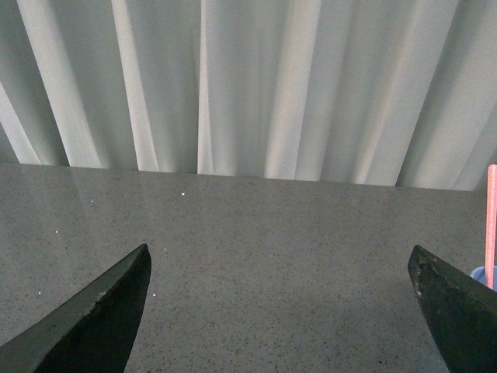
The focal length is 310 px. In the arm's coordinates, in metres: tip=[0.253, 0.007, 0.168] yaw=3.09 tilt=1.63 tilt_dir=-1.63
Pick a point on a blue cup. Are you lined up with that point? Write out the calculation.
Blue cup: at (478, 272)
Going straight down, the gripper lands: below the image
Gap right in the image ≈ 0.262 m
Gap up in the image ≈ 0.190 m
Image right, in the arm's axes = (cos(yaw), sin(yaw)) = (cos(3.09), sin(3.09)) = (-0.999, 0.052)
Image up, in the arm's axes = (-sin(yaw), cos(yaw)) = (-0.052, -0.999)
Move = gap right × image right + gap up × image up = 0.262 × (-0.999, 0.052) + 0.190 × (-0.052, -0.999) = (-0.272, -0.176) m
Target = tip + move = (0.253, 0.007) + (-0.272, -0.176) = (-0.019, -0.169) m
Distance to move = √((-0.272)² + (-0.176)²) = 0.324 m
Lined up (within 0.02 m)? 0.324 ≥ 0.02, so no
